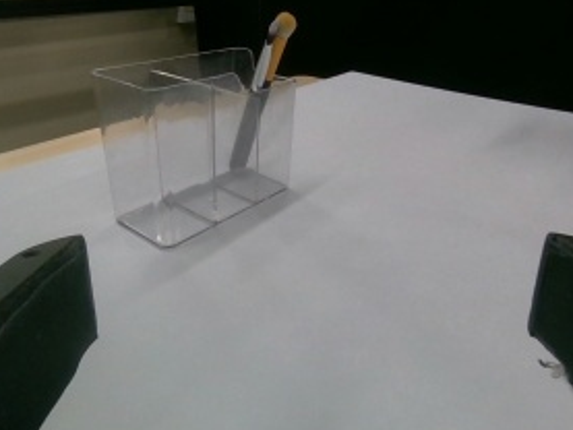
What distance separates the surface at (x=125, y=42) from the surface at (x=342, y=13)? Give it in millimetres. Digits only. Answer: 805
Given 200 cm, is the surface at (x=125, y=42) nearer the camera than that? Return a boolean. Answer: True
